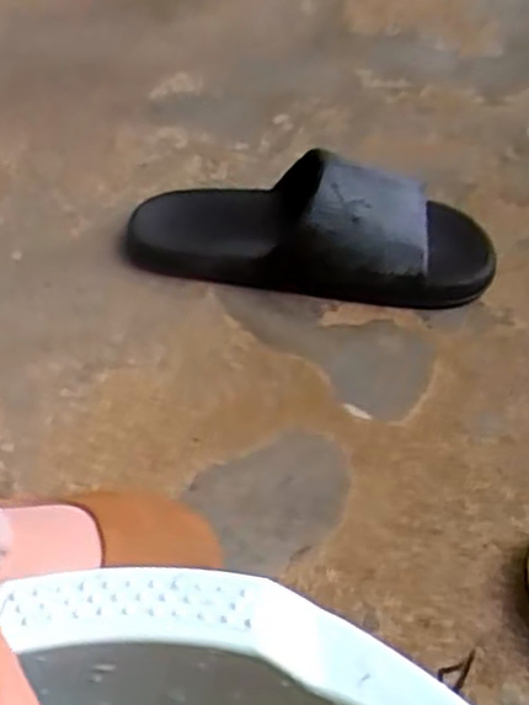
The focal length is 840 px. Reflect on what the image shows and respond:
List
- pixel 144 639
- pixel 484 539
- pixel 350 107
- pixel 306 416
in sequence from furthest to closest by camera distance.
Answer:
pixel 350 107 → pixel 306 416 → pixel 484 539 → pixel 144 639

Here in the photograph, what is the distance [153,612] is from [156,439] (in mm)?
244

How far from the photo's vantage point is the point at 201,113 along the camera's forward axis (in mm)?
783

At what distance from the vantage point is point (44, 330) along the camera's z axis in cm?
58.7

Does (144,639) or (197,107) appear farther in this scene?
(197,107)

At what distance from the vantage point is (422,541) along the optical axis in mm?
469

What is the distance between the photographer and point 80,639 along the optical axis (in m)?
0.274

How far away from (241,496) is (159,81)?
0.487 meters

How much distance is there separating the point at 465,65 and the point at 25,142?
42.7 centimetres

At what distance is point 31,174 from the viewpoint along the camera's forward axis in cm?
72.3

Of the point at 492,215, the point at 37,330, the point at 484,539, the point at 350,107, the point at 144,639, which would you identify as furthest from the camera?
the point at 350,107

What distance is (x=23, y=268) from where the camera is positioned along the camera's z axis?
636 millimetres

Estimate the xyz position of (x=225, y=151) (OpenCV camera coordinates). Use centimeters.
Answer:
(-3.4, -17.6, 72.8)

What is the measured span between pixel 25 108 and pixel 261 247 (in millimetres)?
361

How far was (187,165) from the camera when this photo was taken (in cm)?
72.1

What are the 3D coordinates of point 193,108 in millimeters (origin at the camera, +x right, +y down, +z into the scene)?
(-68, -233, 789)

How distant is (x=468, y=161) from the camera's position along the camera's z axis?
27.76 inches

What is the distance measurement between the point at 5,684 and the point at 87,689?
2.27 inches

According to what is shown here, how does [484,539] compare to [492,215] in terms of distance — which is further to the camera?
[492,215]

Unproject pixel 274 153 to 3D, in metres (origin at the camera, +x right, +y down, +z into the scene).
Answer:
(0.009, -0.175, 0.730)

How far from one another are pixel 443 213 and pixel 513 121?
0.535ft

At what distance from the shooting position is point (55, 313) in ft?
1.966

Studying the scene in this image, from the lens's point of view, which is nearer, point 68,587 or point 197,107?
point 68,587
